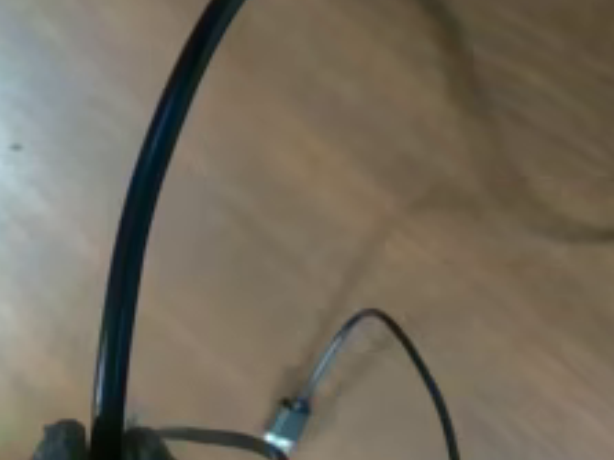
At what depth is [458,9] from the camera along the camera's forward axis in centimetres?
38.0

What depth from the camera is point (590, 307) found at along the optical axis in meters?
0.381

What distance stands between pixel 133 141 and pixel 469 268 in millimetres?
159

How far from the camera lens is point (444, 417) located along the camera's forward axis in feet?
1.307

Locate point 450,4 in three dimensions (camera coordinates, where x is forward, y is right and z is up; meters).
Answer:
(0.381, 0.057, 0.093)

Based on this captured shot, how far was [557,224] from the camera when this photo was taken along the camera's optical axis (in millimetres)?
380

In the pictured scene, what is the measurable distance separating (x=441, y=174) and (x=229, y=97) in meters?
0.098

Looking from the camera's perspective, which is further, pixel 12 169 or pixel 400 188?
pixel 12 169

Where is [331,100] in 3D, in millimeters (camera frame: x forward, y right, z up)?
(396, 10, 57)

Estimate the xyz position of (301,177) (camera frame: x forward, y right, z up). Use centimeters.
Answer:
(40.3, -0.4, 2.3)

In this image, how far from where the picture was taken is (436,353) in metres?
0.397

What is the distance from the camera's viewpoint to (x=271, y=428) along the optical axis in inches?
16.42

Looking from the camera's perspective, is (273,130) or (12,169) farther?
(12,169)

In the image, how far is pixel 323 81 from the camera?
15.60 inches

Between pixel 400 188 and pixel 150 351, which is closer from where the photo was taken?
pixel 400 188

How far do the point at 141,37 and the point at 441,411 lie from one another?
0.693 feet

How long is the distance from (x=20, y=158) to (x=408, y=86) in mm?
193

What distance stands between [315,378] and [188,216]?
0.300 feet

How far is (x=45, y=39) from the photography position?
0.426 m

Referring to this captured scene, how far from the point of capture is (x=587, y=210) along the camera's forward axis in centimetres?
37.7

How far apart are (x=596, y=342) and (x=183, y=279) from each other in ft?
0.566
